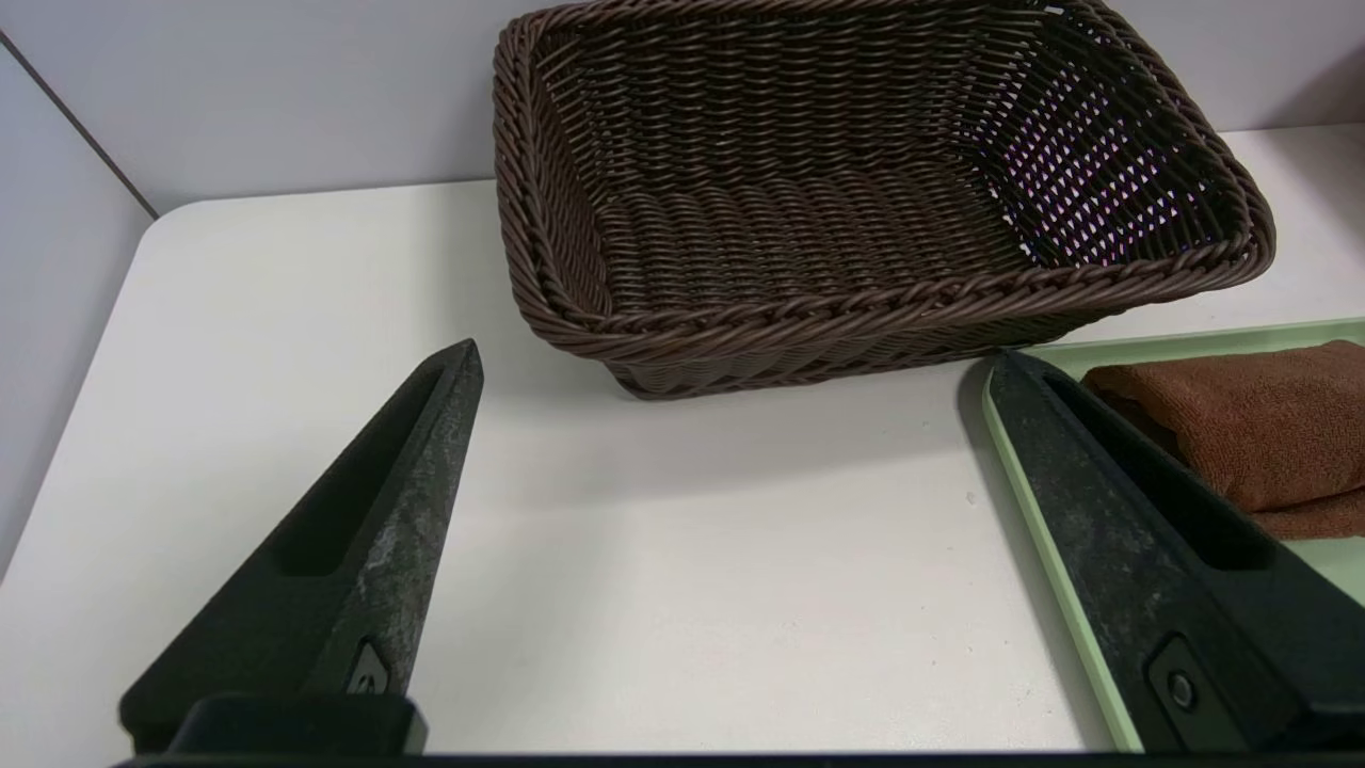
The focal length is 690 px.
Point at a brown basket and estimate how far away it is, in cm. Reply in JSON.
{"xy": [836, 188], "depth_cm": 39.4}
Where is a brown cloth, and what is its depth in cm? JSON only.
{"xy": [1253, 414], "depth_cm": 25.7}
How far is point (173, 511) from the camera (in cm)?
29.5
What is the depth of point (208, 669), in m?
0.062
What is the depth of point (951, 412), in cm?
32.9
